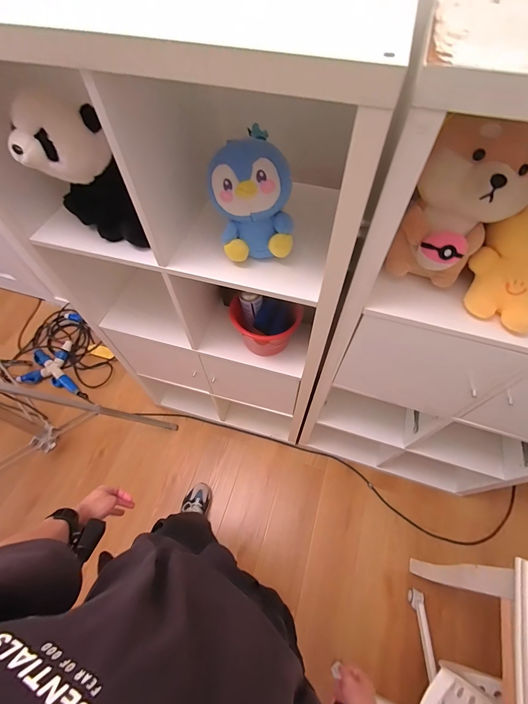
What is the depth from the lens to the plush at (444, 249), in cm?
55.7
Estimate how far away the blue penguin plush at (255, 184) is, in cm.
60.7
